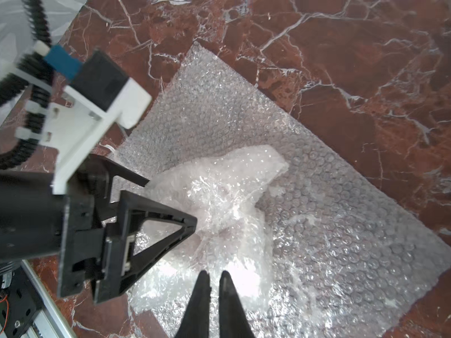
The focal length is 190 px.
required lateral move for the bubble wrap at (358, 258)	right
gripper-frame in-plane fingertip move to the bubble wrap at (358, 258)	right 16.3 cm; down 9.1 cm
